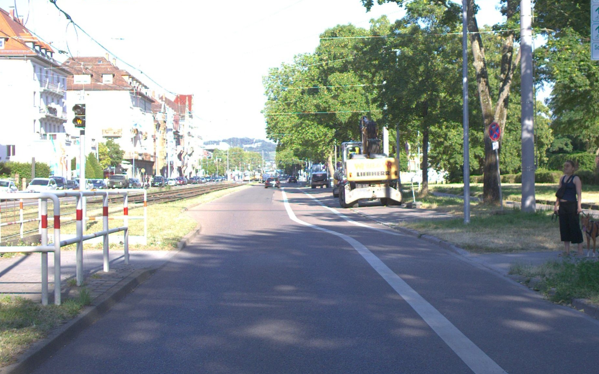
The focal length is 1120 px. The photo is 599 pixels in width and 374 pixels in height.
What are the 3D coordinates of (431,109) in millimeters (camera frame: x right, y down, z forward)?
(6897, -4019, 58424)

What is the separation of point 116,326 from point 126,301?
6.20 ft

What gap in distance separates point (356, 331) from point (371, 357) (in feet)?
5.14

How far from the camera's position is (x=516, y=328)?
36.8 feet

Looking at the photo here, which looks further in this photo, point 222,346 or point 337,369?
point 222,346

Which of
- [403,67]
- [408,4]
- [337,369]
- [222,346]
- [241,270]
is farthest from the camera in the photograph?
[403,67]

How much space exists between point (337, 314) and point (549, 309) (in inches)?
101

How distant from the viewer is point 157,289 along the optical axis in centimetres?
1443

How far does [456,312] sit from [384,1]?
32.4m

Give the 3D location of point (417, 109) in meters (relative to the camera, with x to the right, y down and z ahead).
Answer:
(6.20, -4.04, 58.37)

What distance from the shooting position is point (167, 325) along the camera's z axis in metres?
11.1

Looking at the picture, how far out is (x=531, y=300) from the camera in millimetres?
13702

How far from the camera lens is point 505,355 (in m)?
9.50

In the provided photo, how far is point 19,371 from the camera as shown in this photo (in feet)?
25.8

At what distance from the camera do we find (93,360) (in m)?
9.07

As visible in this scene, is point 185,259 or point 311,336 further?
point 185,259

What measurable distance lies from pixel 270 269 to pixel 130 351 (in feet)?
26.6

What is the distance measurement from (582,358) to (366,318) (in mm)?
2920

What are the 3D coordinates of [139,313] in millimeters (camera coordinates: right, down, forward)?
(-1712, 1352, 11995)

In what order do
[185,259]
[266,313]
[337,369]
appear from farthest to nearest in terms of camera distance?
[185,259] > [266,313] > [337,369]

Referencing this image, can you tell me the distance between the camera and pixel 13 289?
13.1 meters

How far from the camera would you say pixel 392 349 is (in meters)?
9.68
